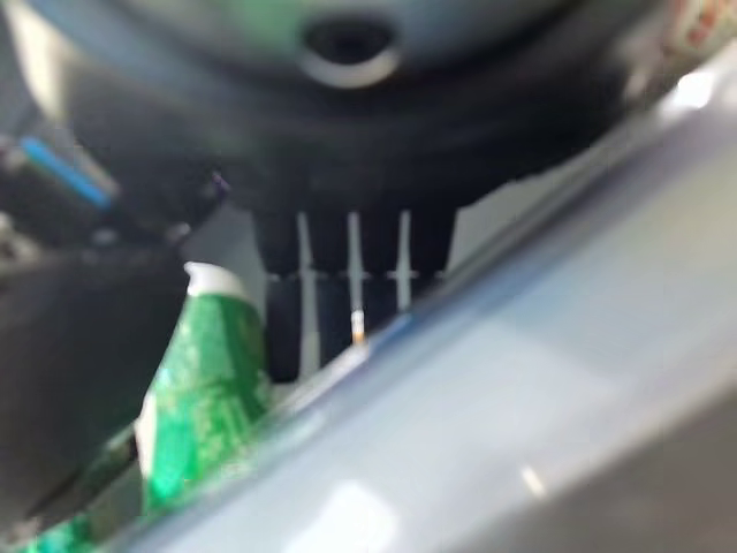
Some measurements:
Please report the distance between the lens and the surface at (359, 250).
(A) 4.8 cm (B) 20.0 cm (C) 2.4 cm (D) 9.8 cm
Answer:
D
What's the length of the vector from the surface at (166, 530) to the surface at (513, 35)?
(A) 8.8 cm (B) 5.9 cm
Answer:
A
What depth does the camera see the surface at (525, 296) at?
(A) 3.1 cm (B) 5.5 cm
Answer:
B
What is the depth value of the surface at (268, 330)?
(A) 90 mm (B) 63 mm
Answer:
A
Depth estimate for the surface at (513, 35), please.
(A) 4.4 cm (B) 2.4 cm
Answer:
A
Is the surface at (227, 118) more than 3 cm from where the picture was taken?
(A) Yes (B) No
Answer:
A
